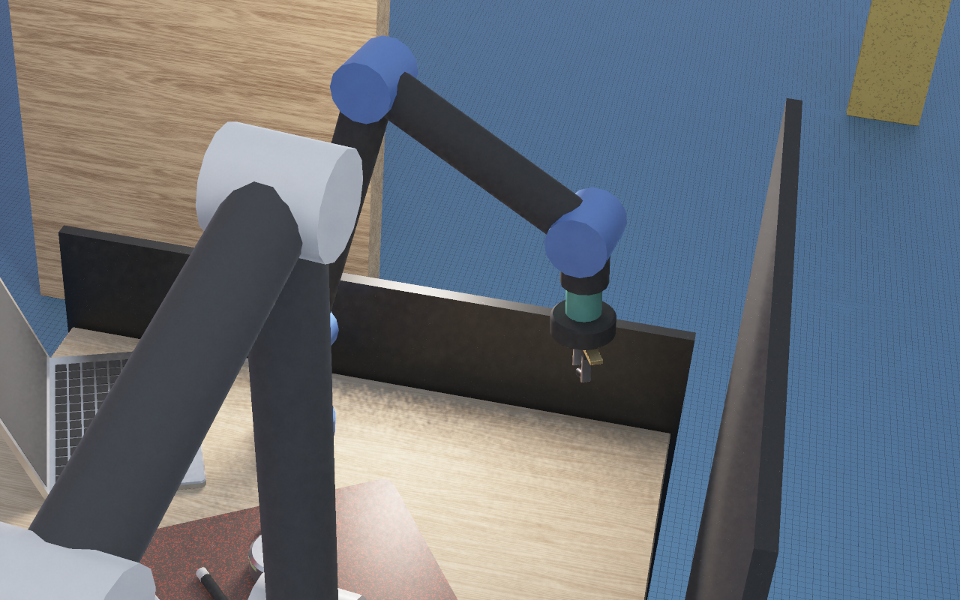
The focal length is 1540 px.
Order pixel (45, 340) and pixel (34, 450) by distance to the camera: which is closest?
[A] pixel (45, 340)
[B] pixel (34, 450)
B
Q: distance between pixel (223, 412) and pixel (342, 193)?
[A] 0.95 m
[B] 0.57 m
A
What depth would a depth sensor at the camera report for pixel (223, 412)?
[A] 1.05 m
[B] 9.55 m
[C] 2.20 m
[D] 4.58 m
C
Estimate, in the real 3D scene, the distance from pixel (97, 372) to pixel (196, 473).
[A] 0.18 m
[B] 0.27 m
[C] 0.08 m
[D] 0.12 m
B
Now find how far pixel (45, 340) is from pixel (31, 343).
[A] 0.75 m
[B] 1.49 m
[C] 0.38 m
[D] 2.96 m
B
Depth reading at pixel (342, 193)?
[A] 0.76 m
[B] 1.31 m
B
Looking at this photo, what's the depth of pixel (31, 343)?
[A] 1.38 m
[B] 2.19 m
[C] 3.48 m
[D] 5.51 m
B
